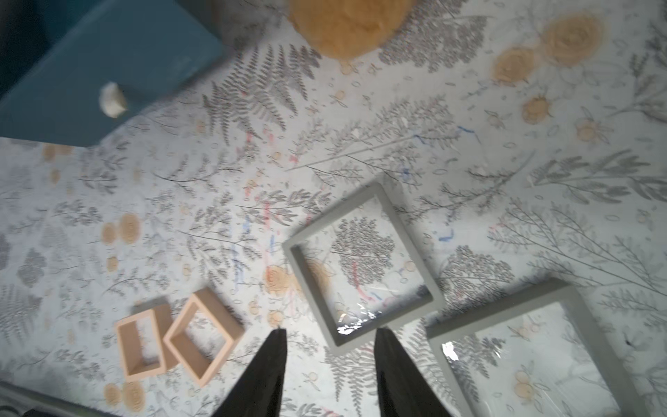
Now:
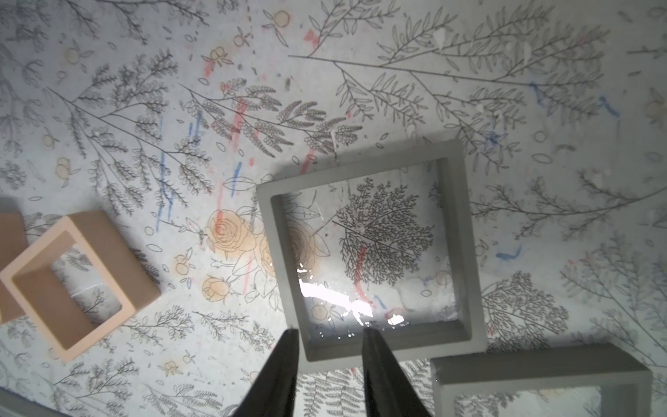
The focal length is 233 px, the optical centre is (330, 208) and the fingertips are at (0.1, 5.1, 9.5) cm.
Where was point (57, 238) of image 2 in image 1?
[189, 307]
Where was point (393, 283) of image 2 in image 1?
[380, 280]
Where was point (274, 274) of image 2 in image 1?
[305, 297]
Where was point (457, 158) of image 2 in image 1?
[381, 191]
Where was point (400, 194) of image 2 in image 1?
[364, 222]
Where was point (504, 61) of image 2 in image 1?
[394, 130]
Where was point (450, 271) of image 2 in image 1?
[412, 260]
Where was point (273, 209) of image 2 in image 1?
[294, 255]
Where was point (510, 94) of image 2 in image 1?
[405, 145]
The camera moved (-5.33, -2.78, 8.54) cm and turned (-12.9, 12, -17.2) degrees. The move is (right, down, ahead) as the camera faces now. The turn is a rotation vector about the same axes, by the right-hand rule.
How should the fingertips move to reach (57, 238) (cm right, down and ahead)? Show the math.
Same point in image 1: (189, 307)
Lens distortion: small, but non-square pixels can throw off triangulation
Estimated depth ~ 14.6 cm
Right of the camera ~ -17.2 cm
Down from the camera ~ 1.7 cm
Offset = (right, down, depth) - fingertips = (-17.2, 1.7, 14.6) - (0.1, 5.1, 9.5) = (-17.3, -3.4, 5.1) cm
If I closed now, would that point be between the fingertips? no
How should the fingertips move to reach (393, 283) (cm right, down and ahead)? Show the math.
Same point in image 1: (380, 280)
Lens distortion: small
With the camera's turn undone = (380, 280) rotated by (12.9, -12, 17.2) degrees = (315, 229)
Disparity in x = 315 - 393 = -78 px
Pixels from centre = 315 - 330 = -15 px
Depth = (focal length * move right - pixels from centre * move ahead) / disparity = (233 * (-5.33) - (-15) * 8.54) / (-78) = (-1241.89 - (-128.1)) / (-78) = -1113.79 / (-78) = 14.3 cm
Right of the camera ~ 3.8 cm
Down from the camera ~ 4.3 cm
Offset = (right, down, depth) - fingertips = (3.8, 4.3, 14.3) - (0.1, 5.1, 9.5) = (3.7, -0.8, 4.8) cm
If I closed now, would that point be between the fingertips? no
